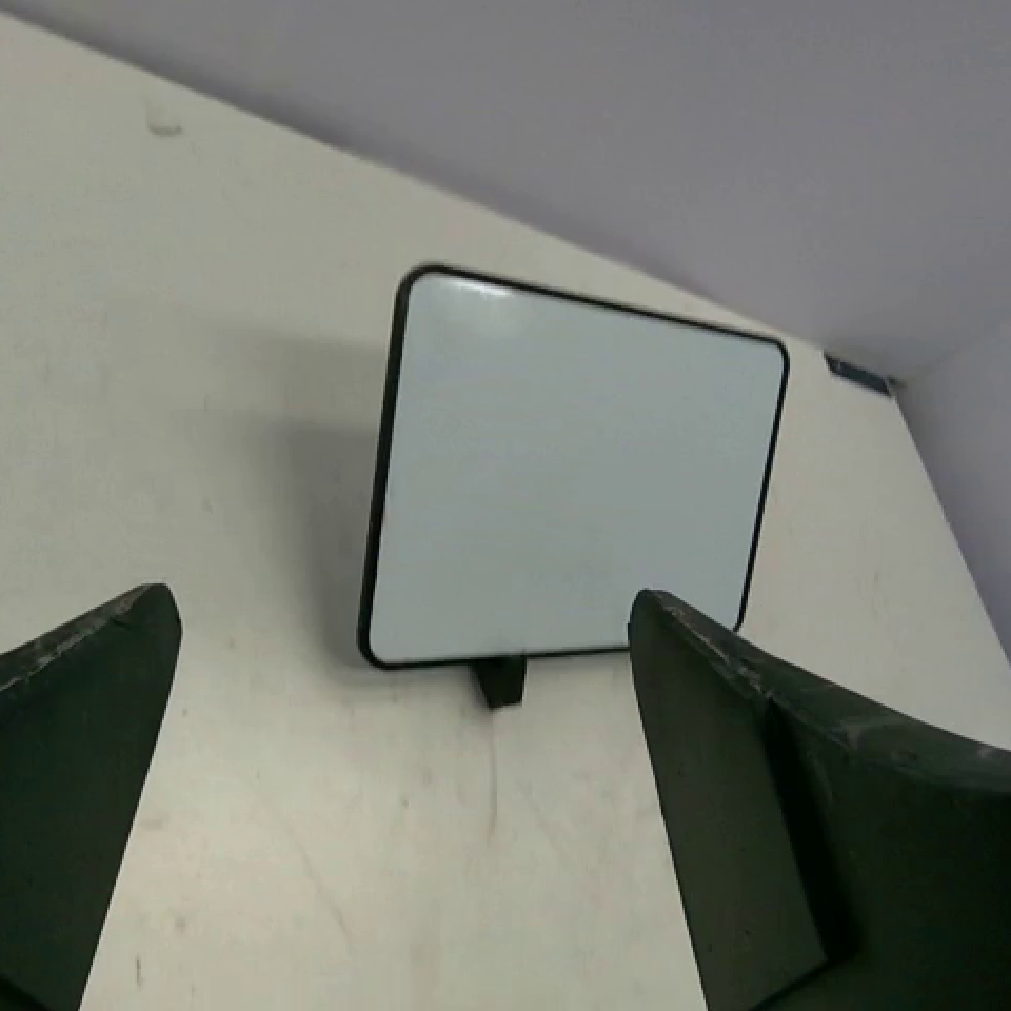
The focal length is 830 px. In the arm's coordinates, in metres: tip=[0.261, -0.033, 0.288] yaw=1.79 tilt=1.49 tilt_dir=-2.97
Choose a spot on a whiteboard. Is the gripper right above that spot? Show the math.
Whiteboard: pixel (578, 443)
Where the gripper would land: (104, 866)
Gap right in the picture ~ 0.192 m
Gap up in the picture ~ 0.227 m
Picture right, in the arm's axes = (cos(yaw), sin(yaw)) = (cos(1.79), sin(1.79)) = (-0.217, 0.976)
Picture up, in the arm's axes = (-sin(yaw), cos(yaw)) = (-0.976, -0.217)
Move = gap right * picture right + gap up * picture up = 0.192 * (-0.217, 0.976) + 0.227 * (-0.976, -0.217) = (-0.263, 0.138) m
New position = tip + move = (0.261, -0.033) + (-0.263, 0.138) = (-0.002, 0.105) m
Length of the move = sqrt((-0.263)**2 + 0.138**2) = 0.297 m
Lined up (within 0.02 m)? 0.297 >= 0.02, so no
